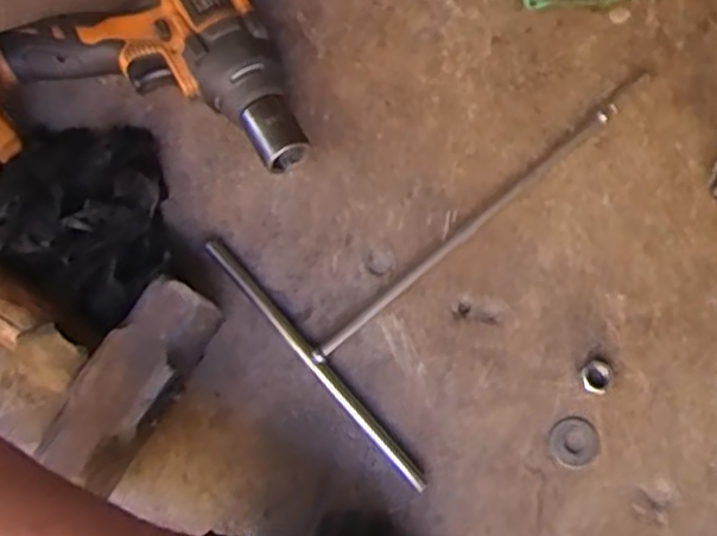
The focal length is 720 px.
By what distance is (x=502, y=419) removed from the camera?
0.431 meters

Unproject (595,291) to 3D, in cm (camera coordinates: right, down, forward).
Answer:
(15.0, 1.5, 45.6)

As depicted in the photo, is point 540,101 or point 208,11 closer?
point 208,11

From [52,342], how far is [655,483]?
354 millimetres

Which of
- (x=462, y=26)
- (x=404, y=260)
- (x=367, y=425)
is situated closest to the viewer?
(x=367, y=425)

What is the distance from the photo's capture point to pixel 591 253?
0.462m

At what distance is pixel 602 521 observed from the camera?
41.8cm

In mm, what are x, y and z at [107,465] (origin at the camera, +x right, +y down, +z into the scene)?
(-130, 103, 373)

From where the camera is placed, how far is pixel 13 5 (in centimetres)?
51.1

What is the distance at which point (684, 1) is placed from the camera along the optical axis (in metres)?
0.525

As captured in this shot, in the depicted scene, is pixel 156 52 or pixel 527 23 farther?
pixel 527 23

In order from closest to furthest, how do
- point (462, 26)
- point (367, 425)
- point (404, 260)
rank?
point (367, 425) → point (404, 260) → point (462, 26)

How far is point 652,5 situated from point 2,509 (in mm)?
515

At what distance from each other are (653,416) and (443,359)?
0.131m

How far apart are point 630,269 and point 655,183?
0.214ft

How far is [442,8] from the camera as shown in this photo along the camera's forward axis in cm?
51.7

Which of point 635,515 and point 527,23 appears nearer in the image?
point 635,515

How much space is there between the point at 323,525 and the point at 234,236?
18.6 cm

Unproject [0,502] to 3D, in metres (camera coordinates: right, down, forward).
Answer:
(-0.129, 0.085, 0.259)

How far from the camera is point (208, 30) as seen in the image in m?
0.434

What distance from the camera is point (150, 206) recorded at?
0.434 meters

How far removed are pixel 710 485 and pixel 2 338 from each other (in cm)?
41.8

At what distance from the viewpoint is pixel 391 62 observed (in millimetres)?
503
